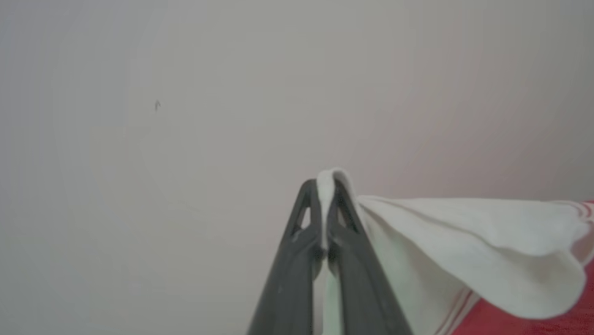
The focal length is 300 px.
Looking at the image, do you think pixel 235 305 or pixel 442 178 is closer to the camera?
pixel 442 178

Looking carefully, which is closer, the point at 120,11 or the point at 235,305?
the point at 120,11

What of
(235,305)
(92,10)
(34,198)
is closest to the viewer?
(92,10)

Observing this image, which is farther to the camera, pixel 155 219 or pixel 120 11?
pixel 155 219

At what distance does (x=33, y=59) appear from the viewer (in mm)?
270

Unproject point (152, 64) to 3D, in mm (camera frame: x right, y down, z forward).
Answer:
(-132, -94, 277)

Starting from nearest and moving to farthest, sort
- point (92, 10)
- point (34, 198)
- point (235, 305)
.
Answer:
point (92, 10), point (34, 198), point (235, 305)

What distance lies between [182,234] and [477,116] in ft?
1.190

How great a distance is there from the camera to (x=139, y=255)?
366mm

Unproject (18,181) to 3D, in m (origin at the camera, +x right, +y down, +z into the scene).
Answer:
(-0.280, 0.014, 0.316)

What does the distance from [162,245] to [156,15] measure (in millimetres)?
246

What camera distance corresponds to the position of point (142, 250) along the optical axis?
363mm

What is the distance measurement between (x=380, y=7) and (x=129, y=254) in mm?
380

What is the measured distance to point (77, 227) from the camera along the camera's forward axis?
344mm

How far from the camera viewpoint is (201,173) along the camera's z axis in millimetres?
325

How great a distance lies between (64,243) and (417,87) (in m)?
0.420

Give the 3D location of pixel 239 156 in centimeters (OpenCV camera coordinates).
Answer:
(-5.9, -1.1, 32.0)

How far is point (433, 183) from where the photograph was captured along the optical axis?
1.158ft

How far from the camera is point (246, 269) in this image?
38.9 cm

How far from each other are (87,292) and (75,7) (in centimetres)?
32.6

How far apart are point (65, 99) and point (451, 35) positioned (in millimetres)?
375

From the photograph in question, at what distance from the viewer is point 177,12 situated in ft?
0.854

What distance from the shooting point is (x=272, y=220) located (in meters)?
0.358
